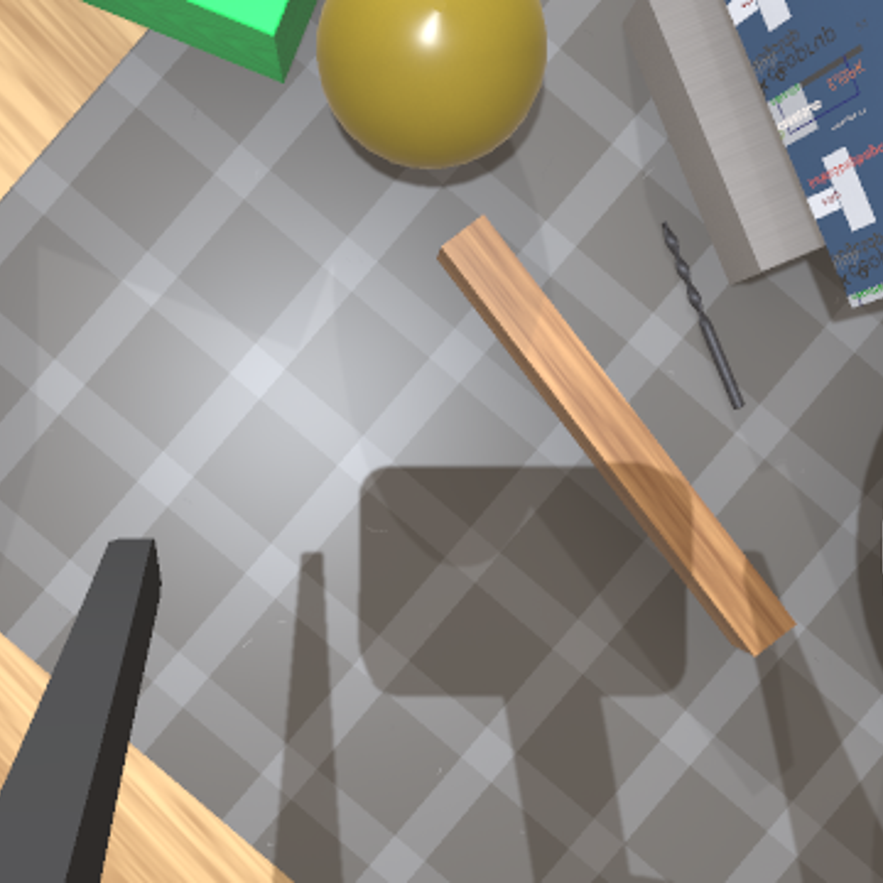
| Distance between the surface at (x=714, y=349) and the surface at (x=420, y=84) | 119 millimetres |
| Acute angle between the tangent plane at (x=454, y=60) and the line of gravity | 66° |
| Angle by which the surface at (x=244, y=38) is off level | 90° |
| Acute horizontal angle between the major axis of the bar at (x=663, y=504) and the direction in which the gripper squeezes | 53° |
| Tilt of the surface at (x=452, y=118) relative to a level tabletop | 53° |
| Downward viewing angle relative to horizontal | 86° |
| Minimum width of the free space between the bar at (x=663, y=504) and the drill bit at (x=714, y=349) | 27 millimetres |
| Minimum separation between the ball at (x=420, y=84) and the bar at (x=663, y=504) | 15 millimetres |
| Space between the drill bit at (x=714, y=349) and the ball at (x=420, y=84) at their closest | 54 millimetres |
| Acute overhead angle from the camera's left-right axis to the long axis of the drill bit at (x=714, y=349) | 68° |
